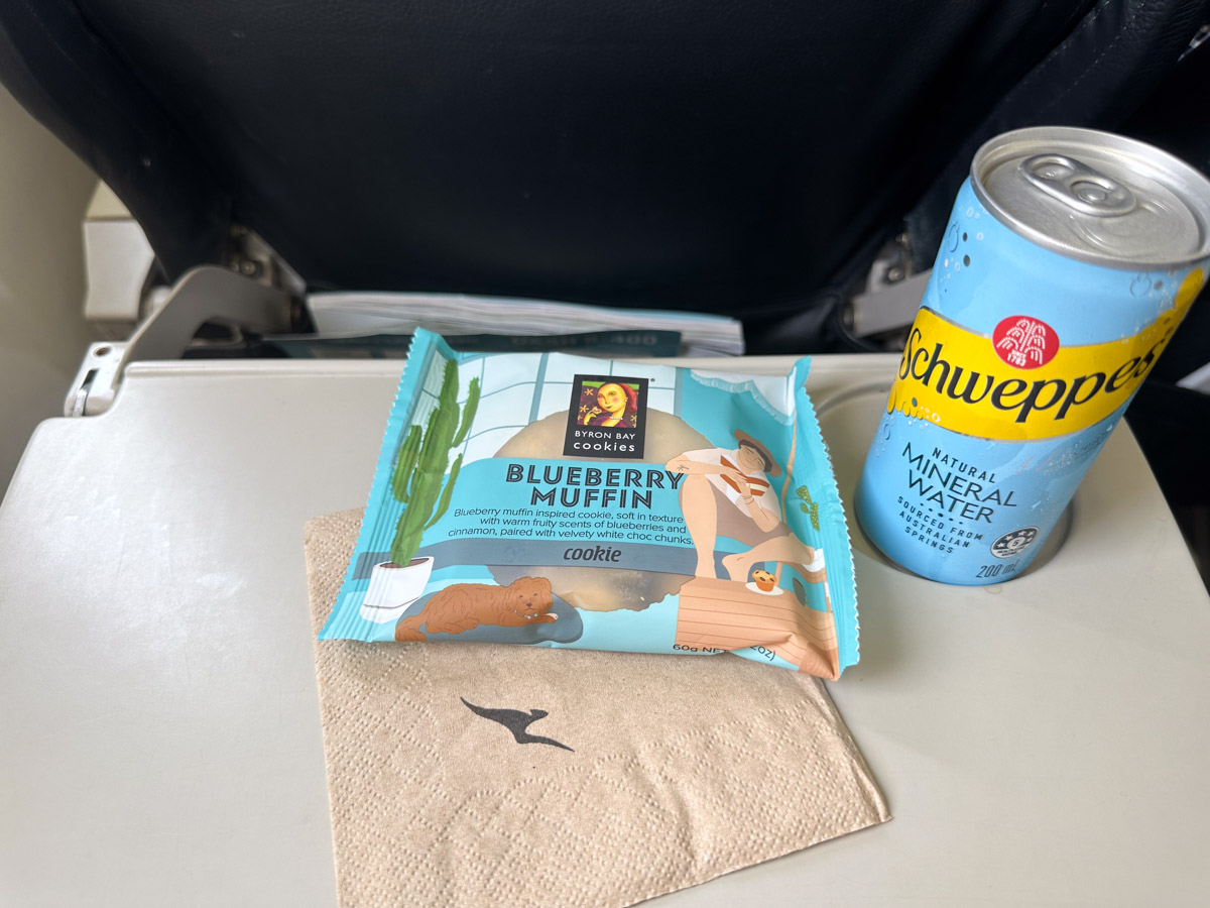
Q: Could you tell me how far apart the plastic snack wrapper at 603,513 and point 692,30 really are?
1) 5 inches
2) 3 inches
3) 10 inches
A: 1
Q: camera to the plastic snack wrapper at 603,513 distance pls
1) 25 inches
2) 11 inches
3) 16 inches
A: 2
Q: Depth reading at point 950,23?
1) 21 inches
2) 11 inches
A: 2
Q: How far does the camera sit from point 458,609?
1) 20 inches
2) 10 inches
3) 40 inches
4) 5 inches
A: 2
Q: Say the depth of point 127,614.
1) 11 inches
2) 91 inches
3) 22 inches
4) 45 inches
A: 1
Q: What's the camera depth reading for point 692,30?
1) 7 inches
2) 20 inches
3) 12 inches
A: 3
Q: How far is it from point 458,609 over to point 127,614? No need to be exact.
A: 4 inches.
